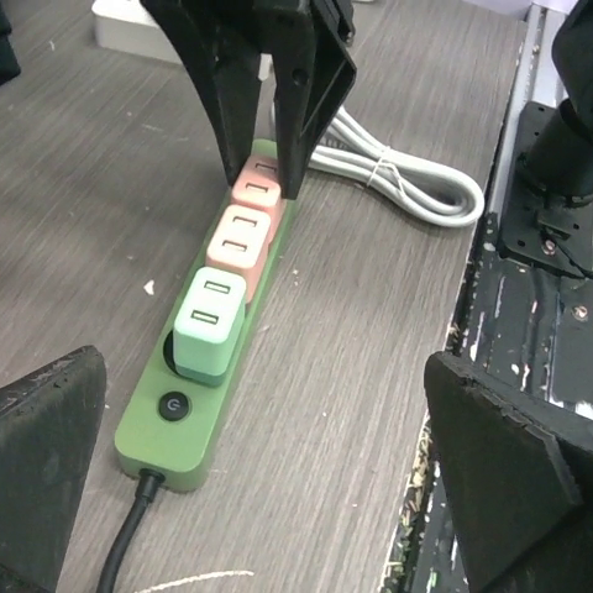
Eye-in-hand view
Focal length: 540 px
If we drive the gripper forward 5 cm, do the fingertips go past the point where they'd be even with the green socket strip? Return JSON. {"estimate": true}
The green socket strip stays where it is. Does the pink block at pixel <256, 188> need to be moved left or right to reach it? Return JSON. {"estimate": "left"}
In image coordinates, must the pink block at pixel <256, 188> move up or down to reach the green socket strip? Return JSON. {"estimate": "down"}
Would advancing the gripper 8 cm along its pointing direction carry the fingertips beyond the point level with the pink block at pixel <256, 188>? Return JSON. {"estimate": false}
